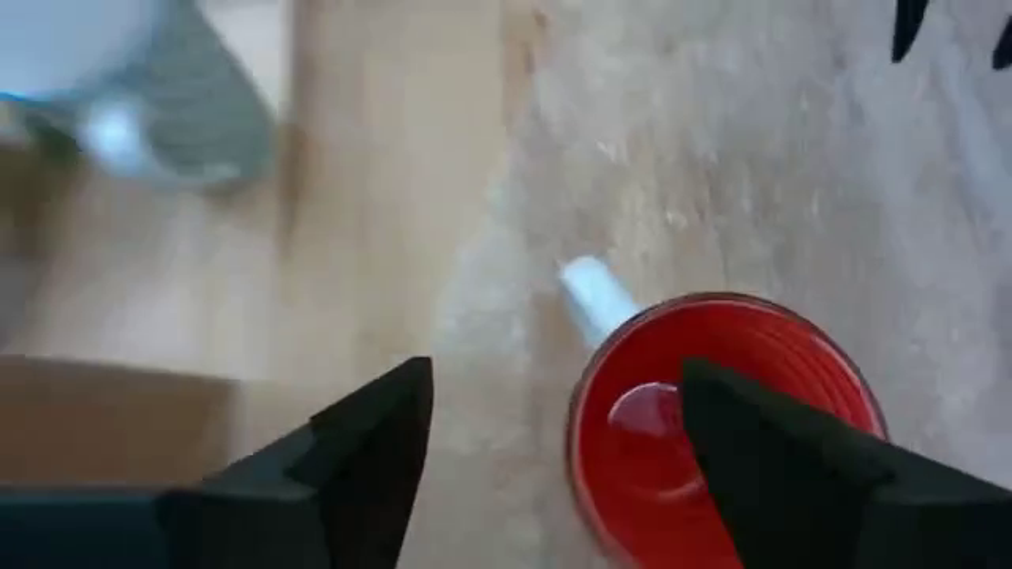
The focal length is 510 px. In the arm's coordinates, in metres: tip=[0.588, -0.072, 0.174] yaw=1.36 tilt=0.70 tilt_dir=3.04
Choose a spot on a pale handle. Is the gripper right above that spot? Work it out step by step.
Pale handle: at (603, 305)
Where the gripper would land: (562, 432)
Error right in the picture ≈ 0.023 m
Error up in the picture ≈ 0.063 m
Picture right, in the arm's axes = (cos(yaw), sin(yaw)) = (cos(1.36), sin(1.36)) = (0.209, 0.978)
Picture up, in the arm's axes = (-sin(yaw), cos(yaw)) = (-0.978, 0.209)
Move = error right · picture right + error up · picture up = 0.023 · (0.209, 0.978) + 0.063 · (-0.978, 0.209) = (-0.057, 0.036) m
New position = tip + move = (0.588, -0.072) + (-0.057, 0.036) = (0.531, -0.036) m
Length of the move = √((-0.057)² + 0.036²) = 0.067 m
Lined up (within 0.02 m)? 0.067 ≥ 0.02, so no
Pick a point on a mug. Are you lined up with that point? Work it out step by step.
Mug: at (120, 70)
Where the gripper would land: (562, 432)
Error right in the picture ≈ -0.170 m
Error up in the picture ≈ 0.132 m
Picture right, in the arm's axes = (cos(yaw), sin(yaw)) = (cos(1.36), sin(1.36)) = (0.209, 0.978)
Picture up, in the arm's axes = (-sin(yaw), cos(yaw)) = (-0.978, 0.209)
Move = error right · picture right + error up · picture up = -0.170 · (0.209, 0.978) + 0.132 · (-0.978, 0.209) = (-0.165, -0.139) m
New position = tip + move = (0.588, -0.072) + (-0.165, -0.139) = (0.423, -0.211) m
Length of the move = √((-0.165)² + (-0.139)²) = 0.216 m
Lined up (within 0.02 m)? 0.216 ≥ 0.02, so no
